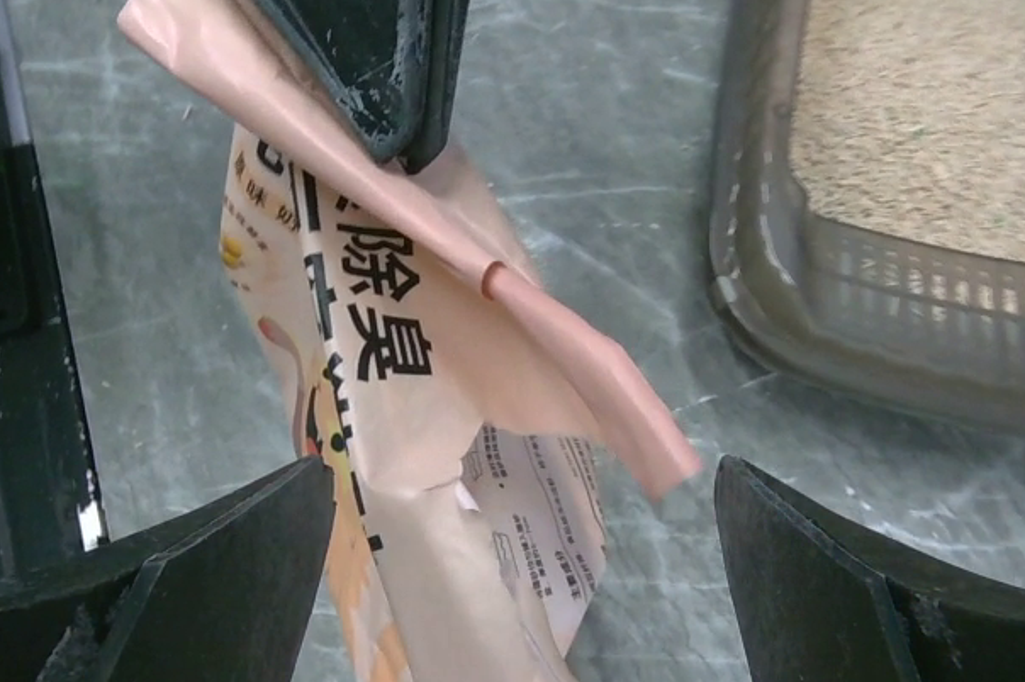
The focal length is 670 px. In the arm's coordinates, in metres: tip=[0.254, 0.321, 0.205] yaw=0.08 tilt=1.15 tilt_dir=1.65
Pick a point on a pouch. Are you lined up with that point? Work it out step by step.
Pouch: pixel (414, 431)
Spot straight below the gripper: (534, 516)
Error right in the picture ≈ -0.029 m
Error up in the picture ≈ 0.014 m
Picture right, in the arm's axes = (cos(yaw), sin(yaw)) = (cos(0.08), sin(0.08)) = (0.997, 0.080)
Picture up, in the arm's axes = (-sin(yaw), cos(yaw)) = (-0.080, 0.997)
Move = error right · picture right + error up · picture up = -0.029 · (0.997, 0.080) + 0.014 · (-0.080, 0.997) = (-0.030, 0.012) m
New position = tip + move = (0.254, 0.321) + (-0.030, 0.012) = (0.224, 0.333) m
Length of the move = √((-0.030)² + 0.012²) = 0.032 m
Lined up (within 0.02 m)? 0.032 ≥ 0.02, so no
